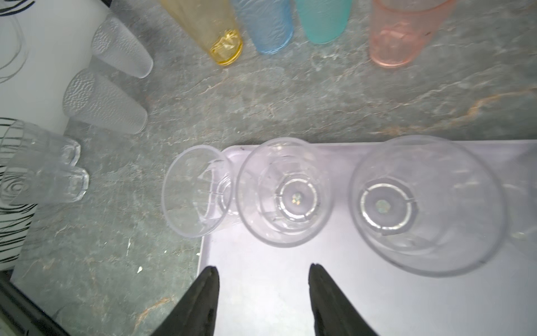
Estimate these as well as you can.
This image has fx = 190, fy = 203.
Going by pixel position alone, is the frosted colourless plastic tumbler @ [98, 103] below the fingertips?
No
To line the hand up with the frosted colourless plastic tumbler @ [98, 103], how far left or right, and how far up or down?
Left 247 millimetres; up 39 millimetres
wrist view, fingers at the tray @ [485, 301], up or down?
Down
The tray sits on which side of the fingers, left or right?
Right
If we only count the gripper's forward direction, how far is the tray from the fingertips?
Roughly 33 millimetres
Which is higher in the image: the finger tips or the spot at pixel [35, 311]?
The finger tips
